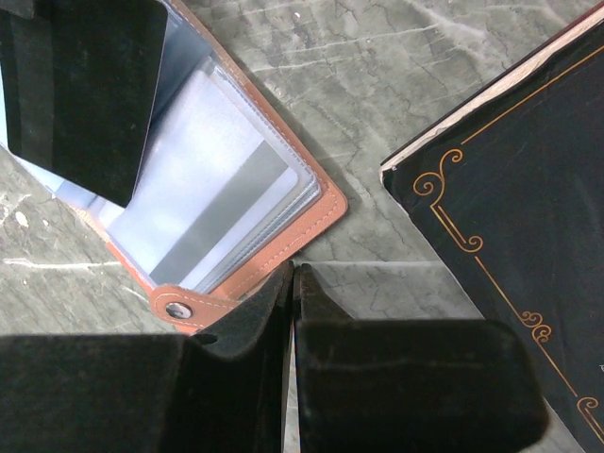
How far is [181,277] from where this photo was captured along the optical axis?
0.521 ft

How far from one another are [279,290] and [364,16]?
3.59 inches

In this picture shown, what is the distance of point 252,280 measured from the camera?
0.152 metres

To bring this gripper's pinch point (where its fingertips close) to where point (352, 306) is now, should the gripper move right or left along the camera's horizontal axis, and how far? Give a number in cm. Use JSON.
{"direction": "right", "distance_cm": 2.1}

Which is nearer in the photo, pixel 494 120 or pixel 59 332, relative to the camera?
pixel 494 120

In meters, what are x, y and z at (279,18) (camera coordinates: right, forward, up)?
(-0.010, 0.126, 0.070)

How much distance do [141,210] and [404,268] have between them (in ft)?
0.363

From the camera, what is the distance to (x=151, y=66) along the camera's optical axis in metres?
0.125

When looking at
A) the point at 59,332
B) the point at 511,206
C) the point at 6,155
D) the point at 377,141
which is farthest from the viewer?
the point at 59,332

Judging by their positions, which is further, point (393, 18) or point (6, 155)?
point (6, 155)

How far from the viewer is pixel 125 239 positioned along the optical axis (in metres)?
0.163

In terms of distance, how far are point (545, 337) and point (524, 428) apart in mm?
113

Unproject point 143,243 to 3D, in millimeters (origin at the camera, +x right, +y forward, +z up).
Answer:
(-72, 161, -9)

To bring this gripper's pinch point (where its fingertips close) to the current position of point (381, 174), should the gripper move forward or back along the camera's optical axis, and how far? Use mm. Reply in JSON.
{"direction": "back", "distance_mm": 40}

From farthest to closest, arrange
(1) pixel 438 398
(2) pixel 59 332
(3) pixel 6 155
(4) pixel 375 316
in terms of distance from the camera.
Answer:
(2) pixel 59 332 → (3) pixel 6 155 → (4) pixel 375 316 → (1) pixel 438 398

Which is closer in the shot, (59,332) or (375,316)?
(375,316)

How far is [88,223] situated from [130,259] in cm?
3.0

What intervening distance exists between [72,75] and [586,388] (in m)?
0.206

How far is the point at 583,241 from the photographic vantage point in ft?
0.354

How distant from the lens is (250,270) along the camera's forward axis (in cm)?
15.0

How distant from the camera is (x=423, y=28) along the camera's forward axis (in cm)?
11.6

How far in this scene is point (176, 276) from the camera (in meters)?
0.159

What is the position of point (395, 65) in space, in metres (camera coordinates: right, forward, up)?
(0.028, 0.121, 0.052)

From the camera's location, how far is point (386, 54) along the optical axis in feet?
0.397

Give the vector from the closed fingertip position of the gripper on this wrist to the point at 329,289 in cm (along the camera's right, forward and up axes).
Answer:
(1.2, 0.3, -1.0)

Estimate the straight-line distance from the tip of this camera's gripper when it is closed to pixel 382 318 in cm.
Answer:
3.9
